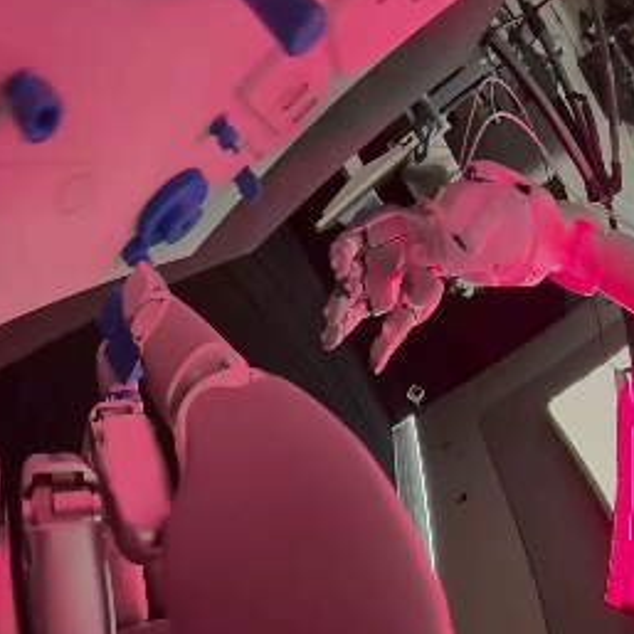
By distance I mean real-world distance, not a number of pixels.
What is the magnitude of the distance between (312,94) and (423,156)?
58.24 inches

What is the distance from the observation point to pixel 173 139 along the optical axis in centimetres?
17.4

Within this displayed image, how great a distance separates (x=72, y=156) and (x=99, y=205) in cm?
5.2

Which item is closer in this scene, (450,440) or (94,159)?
(94,159)

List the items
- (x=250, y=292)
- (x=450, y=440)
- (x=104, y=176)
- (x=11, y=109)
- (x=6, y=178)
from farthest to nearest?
(x=450, y=440) → (x=250, y=292) → (x=104, y=176) → (x=6, y=178) → (x=11, y=109)

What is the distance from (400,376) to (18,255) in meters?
3.318

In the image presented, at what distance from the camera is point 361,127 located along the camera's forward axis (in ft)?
1.711

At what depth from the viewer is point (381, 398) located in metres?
3.179

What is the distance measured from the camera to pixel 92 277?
0.714 feet

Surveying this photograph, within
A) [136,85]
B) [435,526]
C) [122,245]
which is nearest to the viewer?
[136,85]

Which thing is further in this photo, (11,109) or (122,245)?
(122,245)

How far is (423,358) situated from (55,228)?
3.313 meters

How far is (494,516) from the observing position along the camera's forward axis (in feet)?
5.947

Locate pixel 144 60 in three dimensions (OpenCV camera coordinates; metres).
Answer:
(-0.058, -0.085, 0.109)

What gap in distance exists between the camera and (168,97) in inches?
5.55

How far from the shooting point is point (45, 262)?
148mm

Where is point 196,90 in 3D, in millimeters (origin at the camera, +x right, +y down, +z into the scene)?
(-53, -96, 154)

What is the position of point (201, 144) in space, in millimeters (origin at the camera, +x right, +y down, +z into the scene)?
(-69, -95, 207)

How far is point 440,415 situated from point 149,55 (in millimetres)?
3198

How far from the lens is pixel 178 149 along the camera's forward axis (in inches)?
7.44

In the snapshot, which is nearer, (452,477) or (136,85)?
(136,85)

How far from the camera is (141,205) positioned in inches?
7.96

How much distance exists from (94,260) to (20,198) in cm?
10.9
